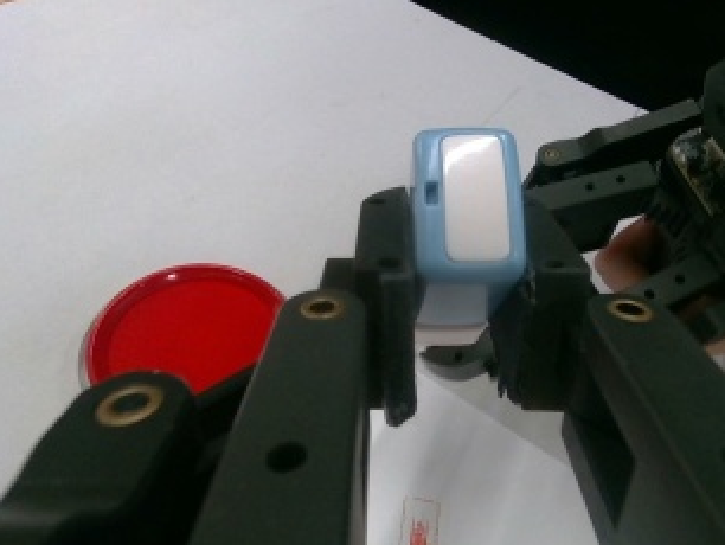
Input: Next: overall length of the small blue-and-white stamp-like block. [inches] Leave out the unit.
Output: 1.6
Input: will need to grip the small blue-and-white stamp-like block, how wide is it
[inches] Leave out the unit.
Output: 0.7
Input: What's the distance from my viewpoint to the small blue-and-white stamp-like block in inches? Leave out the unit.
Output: 3.6
